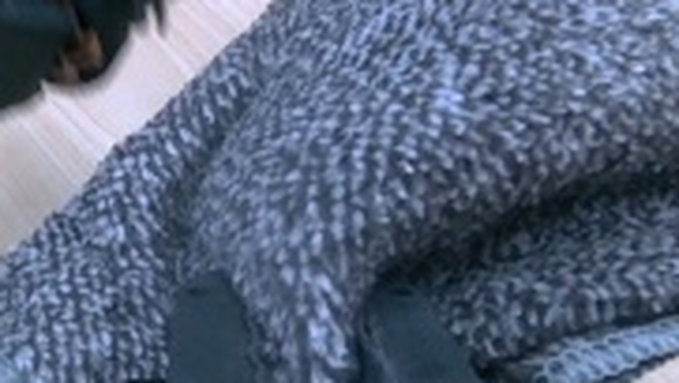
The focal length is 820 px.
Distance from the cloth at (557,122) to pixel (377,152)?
19 mm.

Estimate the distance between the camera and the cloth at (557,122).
89 mm.

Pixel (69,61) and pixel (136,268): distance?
39 mm.

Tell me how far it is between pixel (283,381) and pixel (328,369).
5 mm.

